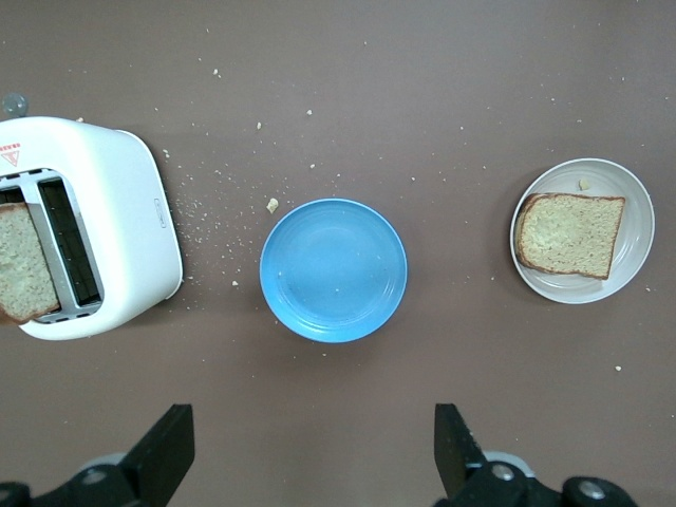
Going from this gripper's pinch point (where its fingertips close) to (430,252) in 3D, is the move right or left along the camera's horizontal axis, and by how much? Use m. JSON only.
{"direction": "right", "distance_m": 0.134}

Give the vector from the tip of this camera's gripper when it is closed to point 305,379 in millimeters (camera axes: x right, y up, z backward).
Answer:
(-42, -116, -434)

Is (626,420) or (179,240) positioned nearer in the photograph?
(179,240)

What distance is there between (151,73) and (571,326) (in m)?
0.675

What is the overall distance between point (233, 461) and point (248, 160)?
447 millimetres

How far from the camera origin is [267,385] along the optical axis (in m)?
0.599

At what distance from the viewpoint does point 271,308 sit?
553 mm

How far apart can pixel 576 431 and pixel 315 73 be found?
0.644 meters

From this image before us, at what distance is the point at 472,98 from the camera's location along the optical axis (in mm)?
537

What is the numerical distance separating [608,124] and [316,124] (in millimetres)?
392

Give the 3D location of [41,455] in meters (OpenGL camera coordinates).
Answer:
(-0.451, -0.298, -0.612)

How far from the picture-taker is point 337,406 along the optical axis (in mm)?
606

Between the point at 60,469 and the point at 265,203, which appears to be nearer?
the point at 265,203

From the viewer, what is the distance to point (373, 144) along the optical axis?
1.786ft

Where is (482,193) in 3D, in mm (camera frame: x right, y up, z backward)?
(192, 88, -557)

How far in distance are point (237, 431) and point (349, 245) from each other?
32.7cm

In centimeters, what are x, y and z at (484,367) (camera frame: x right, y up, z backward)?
(21.0, -16.0, -59.9)

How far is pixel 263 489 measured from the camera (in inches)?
24.71

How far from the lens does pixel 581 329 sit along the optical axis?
59.1 centimetres

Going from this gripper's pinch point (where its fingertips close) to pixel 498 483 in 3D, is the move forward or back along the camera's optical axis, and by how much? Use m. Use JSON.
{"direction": "back", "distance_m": 0.066}

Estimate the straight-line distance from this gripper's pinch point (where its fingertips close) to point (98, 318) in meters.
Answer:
0.340

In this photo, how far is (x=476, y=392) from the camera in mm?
605

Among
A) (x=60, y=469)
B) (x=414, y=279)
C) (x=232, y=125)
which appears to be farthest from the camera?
(x=60, y=469)

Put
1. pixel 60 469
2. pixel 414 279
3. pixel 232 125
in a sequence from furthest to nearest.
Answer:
pixel 60 469
pixel 414 279
pixel 232 125

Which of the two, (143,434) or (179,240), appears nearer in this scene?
(179,240)

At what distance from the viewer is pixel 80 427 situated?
0.605 metres

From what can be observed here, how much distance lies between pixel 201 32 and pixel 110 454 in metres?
0.617
